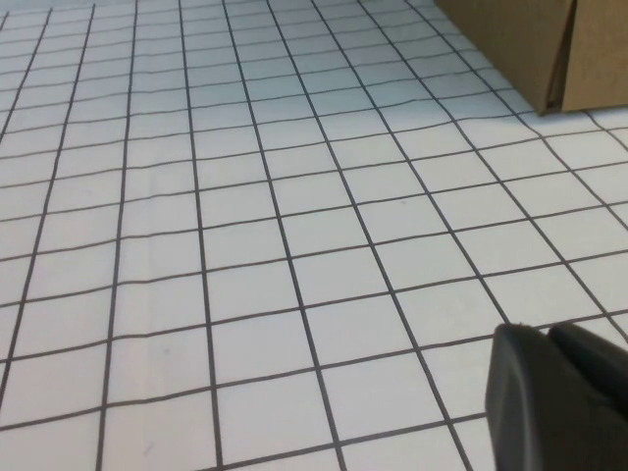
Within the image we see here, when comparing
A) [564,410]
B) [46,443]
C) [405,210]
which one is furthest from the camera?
[405,210]

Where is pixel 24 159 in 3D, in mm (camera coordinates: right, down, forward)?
(-194, -58, 411)

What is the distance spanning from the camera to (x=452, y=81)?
47.4cm

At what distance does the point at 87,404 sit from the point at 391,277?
15.7cm

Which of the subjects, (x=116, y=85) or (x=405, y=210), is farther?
(x=116, y=85)

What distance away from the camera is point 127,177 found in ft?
1.281

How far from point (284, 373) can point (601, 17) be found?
29.8 cm

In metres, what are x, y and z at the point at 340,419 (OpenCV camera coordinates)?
(0.014, 0.074, 0.249)

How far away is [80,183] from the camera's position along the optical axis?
387 mm

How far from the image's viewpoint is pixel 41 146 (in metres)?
0.423

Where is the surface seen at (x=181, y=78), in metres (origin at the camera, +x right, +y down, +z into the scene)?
(-0.106, -0.138, 0.498)

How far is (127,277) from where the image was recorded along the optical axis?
319 millimetres

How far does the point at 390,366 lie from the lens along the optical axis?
0.881ft

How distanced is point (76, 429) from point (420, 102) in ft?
1.075

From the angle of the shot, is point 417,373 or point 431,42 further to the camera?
point 431,42

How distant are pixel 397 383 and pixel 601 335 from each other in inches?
3.91

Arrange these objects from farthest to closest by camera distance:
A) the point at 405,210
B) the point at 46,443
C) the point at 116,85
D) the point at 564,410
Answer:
1. the point at 116,85
2. the point at 405,210
3. the point at 46,443
4. the point at 564,410

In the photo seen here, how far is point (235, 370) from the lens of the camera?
0.885 ft

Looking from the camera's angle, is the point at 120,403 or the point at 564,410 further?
the point at 120,403

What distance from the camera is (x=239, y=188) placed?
0.376 meters

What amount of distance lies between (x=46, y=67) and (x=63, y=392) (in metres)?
0.361

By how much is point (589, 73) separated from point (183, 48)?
1.115 feet

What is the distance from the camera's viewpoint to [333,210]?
0.356m
